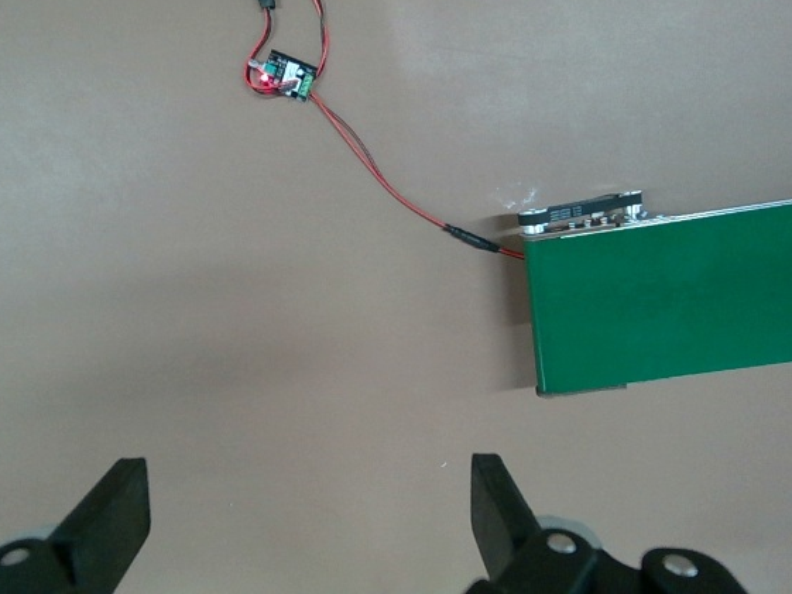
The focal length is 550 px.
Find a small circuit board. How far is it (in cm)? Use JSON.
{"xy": [284, 71], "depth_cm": 52.8}
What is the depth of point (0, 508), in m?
0.640
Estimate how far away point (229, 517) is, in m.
0.630
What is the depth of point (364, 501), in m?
0.620
